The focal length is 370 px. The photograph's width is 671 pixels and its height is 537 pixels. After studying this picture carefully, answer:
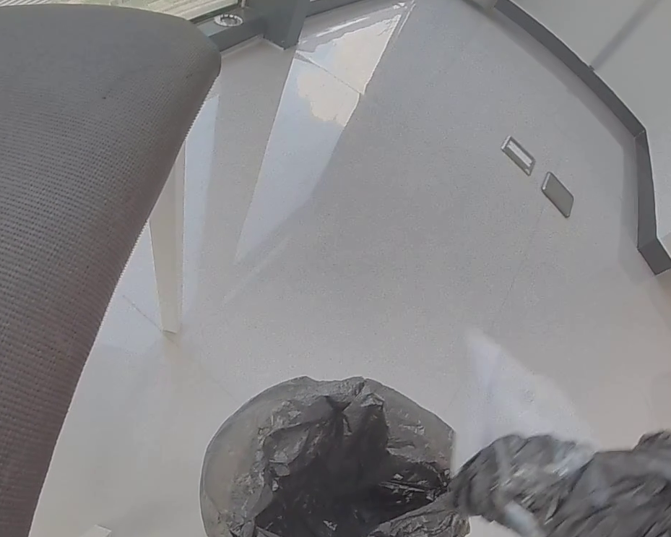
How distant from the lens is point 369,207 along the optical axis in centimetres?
80.2

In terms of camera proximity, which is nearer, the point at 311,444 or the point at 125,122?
the point at 125,122

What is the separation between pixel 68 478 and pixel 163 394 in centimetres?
18.7

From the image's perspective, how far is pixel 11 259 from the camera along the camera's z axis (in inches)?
3.40

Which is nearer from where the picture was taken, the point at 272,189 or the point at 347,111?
the point at 272,189

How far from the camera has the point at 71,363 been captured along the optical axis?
0.092m

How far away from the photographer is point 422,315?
2.374 feet

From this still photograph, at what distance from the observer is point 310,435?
1.050ft

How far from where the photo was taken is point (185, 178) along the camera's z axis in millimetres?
671

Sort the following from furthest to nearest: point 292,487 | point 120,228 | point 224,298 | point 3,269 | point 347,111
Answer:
point 347,111 > point 224,298 > point 292,487 > point 120,228 > point 3,269

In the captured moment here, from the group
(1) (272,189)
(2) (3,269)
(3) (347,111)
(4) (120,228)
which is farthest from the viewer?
(3) (347,111)

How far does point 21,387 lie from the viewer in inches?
2.98

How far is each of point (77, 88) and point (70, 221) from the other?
6.8 cm

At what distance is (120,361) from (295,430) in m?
0.325

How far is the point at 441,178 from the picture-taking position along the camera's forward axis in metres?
0.949

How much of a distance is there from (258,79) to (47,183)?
0.904 metres

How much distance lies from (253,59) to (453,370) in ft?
2.847

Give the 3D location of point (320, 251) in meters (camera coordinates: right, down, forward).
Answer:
(-0.027, -0.030, 0.700)

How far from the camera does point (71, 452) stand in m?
0.379

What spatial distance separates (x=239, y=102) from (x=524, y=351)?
822mm

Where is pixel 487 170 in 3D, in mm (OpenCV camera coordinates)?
(423, -276, 1060)

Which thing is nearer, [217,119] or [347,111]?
[217,119]

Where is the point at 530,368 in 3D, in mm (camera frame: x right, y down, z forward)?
(434, 194, 790)
